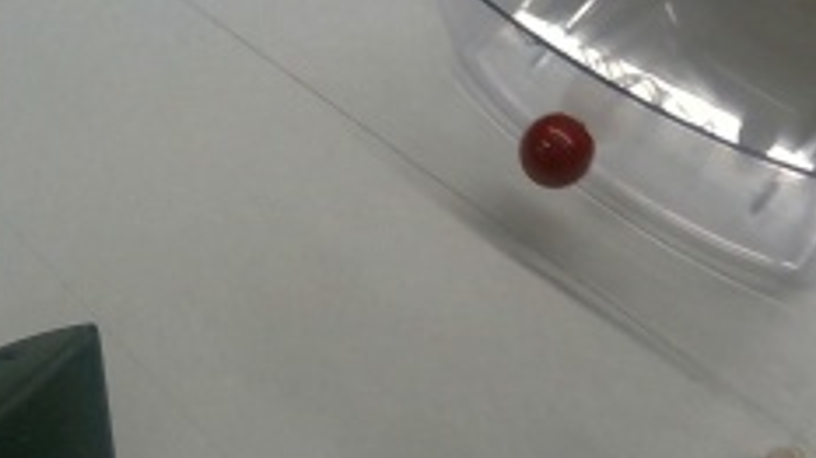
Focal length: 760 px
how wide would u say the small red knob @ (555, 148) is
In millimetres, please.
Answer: 15 millimetres
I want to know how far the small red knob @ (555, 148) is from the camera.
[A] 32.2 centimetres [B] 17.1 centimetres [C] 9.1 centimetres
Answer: [B] 17.1 centimetres
